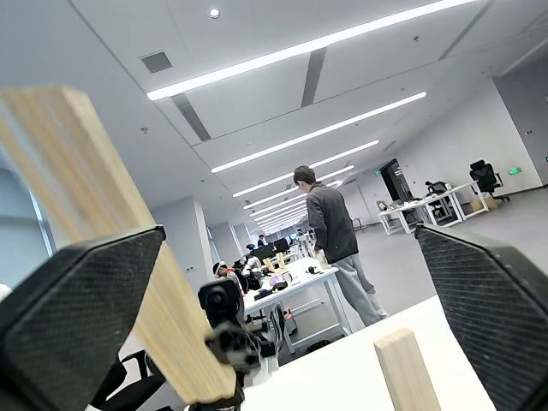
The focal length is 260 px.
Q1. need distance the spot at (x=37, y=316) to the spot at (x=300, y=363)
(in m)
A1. Roughly 0.815 m.

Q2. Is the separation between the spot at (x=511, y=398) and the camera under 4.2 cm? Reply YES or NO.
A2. NO

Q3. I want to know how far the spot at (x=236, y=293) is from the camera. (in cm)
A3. Looks like 36.6 cm.

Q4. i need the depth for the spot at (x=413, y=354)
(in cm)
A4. Somewhere near 22.2 cm.

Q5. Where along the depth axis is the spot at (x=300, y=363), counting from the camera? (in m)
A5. The depth is 0.755 m.

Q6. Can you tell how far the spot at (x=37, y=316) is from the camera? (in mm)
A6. Close to 51 mm.

